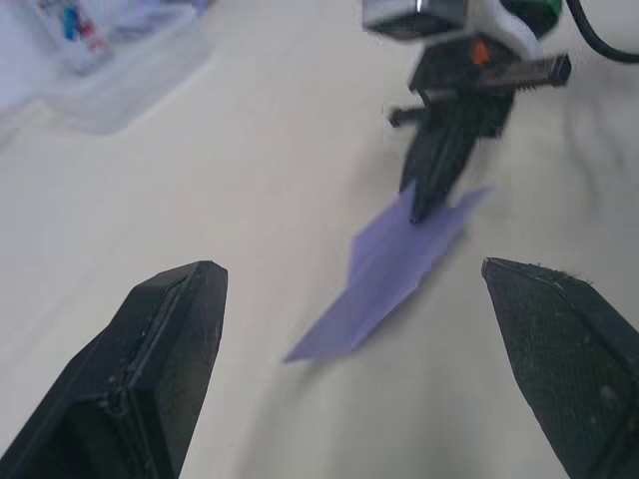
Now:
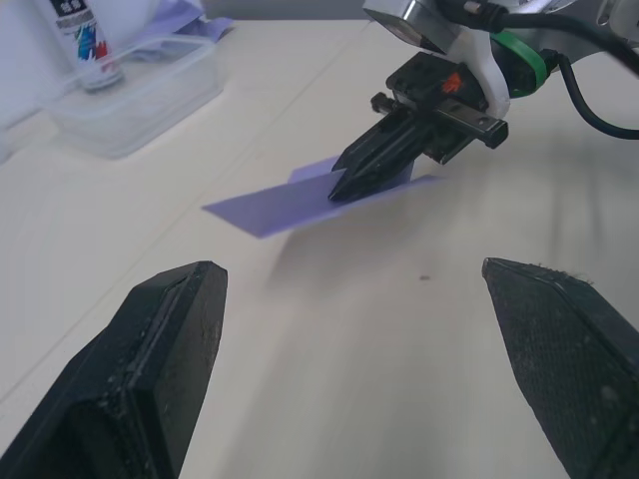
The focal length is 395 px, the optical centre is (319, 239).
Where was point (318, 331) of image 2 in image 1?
[308, 274]
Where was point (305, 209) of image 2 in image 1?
moved
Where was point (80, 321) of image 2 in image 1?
[84, 285]
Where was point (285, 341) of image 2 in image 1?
[277, 286]
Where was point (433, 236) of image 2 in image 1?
hidden
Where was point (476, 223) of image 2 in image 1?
hidden
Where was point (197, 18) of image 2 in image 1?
out of view
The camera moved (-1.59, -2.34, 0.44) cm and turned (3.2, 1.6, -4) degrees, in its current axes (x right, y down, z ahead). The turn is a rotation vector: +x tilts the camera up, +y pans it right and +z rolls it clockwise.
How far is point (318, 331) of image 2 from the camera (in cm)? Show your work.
Same point in image 1: (308, 274)
Lens distortion: small
With the camera's turn undone = (308, 274) rotated by (-3.2, -1.6, 4) degrees = (294, 295)
Shift in y = 295 - 331 = -36 px
Pixels from centre = 295 - 239 = 56 px
Depth = (focal length × move down - pixels from centre × move ahead) / shift = (395 × (-2.34) - 56 × 0.44) / (-36) = (-924.3 - 24.64) / (-36) = -948.94 / (-36) = 26.4 cm
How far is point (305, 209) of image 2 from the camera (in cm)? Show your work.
Same point in image 1: it moved, so can't triangulate
Depth ≈ 23.3 cm
